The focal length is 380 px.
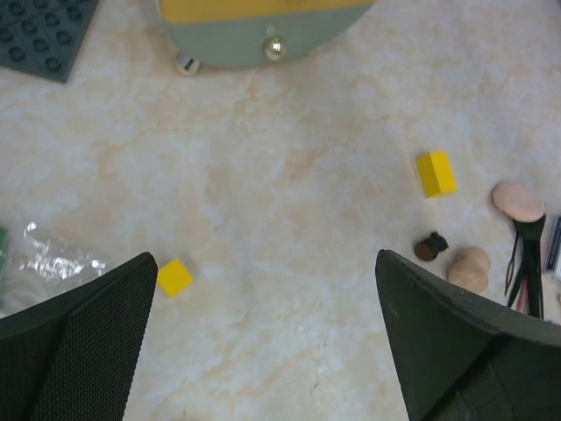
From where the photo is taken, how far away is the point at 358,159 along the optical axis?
0.441m

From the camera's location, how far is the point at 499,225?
1.572 ft

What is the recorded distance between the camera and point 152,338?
326 millimetres

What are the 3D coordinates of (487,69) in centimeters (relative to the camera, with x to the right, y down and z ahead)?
(29.7, -20.2, 55.1)

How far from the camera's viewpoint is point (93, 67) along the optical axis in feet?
1.221

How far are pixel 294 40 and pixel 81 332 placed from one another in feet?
1.211

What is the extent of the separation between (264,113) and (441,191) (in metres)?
0.219

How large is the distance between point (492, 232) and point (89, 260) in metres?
0.453

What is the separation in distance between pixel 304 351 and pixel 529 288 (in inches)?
11.45

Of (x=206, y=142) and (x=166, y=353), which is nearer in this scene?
(x=166, y=353)

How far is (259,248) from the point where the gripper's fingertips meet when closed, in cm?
22.9

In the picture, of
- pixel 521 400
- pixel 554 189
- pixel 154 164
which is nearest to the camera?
pixel 521 400

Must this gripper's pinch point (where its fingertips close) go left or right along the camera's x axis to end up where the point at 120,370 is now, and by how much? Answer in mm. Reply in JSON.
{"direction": "left", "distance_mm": 41}

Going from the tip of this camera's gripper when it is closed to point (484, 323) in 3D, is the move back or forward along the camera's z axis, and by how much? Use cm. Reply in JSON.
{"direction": "back", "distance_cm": 6.9}

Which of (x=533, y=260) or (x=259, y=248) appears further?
(x=533, y=260)

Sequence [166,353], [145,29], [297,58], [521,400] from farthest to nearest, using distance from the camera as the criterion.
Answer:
[297,58], [145,29], [166,353], [521,400]

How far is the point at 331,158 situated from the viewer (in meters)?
0.430

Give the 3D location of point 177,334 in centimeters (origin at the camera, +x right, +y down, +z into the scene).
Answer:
(-9.2, 11.0, 33.3)

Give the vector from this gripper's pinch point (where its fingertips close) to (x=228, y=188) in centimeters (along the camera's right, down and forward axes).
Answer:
(-4.7, -4.2, 23.4)

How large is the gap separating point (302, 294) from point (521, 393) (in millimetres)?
317

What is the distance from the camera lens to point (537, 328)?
77 millimetres

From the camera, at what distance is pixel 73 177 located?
0.340 meters

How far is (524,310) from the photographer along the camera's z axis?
457mm

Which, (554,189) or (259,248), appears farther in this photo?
(554,189)

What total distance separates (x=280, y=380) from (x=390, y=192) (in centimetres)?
23.7

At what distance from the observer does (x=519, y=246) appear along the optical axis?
481mm

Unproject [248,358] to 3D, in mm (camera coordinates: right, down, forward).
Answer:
(-30, 136, 347)
